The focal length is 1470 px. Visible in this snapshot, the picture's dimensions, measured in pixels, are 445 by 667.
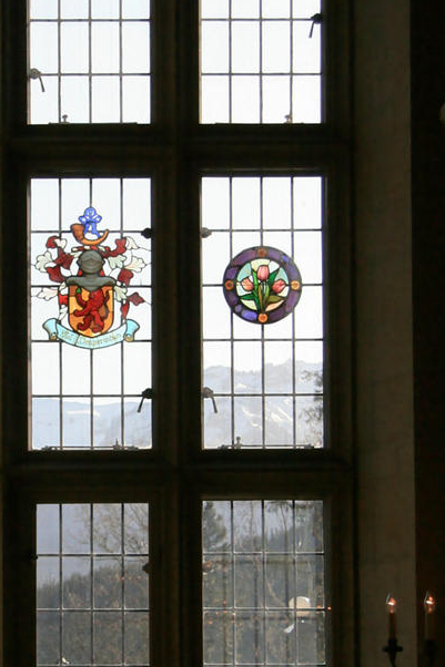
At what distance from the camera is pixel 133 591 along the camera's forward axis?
24.4ft

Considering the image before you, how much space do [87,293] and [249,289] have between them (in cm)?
84

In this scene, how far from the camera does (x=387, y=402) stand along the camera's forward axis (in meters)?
7.12

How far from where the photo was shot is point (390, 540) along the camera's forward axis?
7031 millimetres

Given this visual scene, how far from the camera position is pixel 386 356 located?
23.5ft

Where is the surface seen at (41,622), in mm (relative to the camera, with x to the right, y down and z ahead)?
(-919, 1469, 7357)

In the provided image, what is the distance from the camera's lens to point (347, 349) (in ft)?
25.1

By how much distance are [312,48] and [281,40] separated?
0.56ft

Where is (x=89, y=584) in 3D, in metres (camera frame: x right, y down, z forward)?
(-0.68, 1.28, 7.42)

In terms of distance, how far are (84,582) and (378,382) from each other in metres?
1.80

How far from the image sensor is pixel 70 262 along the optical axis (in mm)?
7689

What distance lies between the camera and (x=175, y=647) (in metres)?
7.30

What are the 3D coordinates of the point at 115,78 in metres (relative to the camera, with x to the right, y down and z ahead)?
(-0.56, -1.34, 7.87)

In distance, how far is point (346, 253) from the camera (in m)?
7.77

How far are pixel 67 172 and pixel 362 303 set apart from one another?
168 centimetres

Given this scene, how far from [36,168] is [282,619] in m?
2.67

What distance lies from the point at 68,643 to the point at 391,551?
1710 millimetres

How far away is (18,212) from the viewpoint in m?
7.69
